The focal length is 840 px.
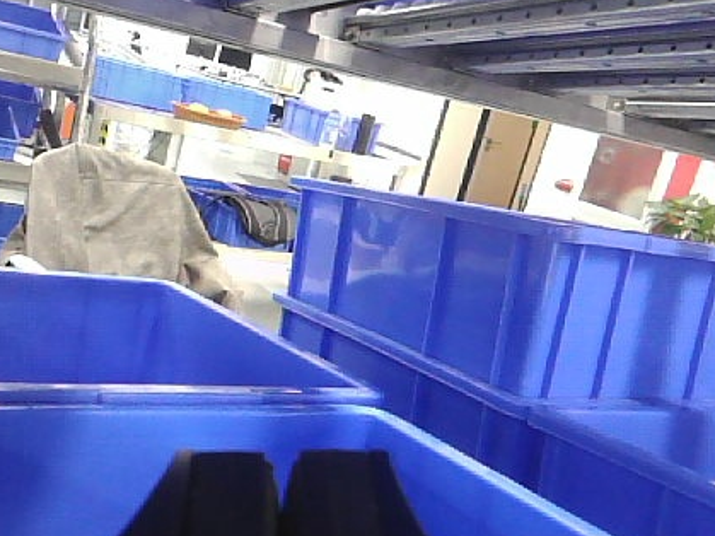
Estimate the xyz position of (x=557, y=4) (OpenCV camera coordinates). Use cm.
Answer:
(17.2, -23.0, 75.9)

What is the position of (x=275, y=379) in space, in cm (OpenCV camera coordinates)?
(-7.2, 9.9, 74.1)

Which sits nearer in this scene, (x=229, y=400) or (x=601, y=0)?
(x=229, y=400)

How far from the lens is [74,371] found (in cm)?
87.3

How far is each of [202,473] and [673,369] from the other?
802mm

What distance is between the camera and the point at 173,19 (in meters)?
0.849

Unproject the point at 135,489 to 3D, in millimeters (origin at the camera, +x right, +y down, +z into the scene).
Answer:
(-136, 136, 508)

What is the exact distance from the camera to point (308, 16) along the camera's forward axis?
91.8 centimetres

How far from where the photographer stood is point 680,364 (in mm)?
845

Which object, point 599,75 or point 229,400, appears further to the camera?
point 599,75

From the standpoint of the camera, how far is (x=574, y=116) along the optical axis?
1176 millimetres

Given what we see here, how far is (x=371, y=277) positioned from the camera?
91.3cm

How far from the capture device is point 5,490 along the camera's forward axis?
461 millimetres

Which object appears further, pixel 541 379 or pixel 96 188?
pixel 96 188

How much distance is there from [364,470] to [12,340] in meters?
0.803

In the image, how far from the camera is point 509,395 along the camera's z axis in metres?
0.751

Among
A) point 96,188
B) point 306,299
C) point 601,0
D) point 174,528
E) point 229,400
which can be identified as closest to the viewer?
point 174,528

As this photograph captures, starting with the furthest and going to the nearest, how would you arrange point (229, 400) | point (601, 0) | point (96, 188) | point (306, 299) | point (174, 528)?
point (96, 188)
point (306, 299)
point (601, 0)
point (229, 400)
point (174, 528)

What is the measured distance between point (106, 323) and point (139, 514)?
824 millimetres

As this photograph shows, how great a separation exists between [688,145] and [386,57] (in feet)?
1.908

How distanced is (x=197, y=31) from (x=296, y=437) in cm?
56.7

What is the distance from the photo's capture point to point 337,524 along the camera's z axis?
0.100 m

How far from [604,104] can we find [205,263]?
1145 mm
